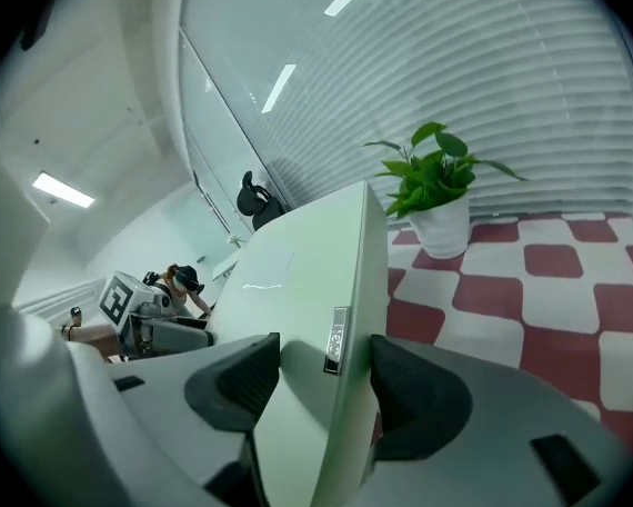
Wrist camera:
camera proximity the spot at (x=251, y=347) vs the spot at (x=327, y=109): The spot at (x=251, y=347).
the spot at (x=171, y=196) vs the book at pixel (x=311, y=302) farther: The spot at (x=171, y=196).
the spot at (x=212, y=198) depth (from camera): 225.5 centimetres.
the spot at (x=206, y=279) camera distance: 297.7 centimetres.
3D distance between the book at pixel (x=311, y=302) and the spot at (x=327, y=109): 49.2 centimetres.
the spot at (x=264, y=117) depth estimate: 53.2 centimetres.
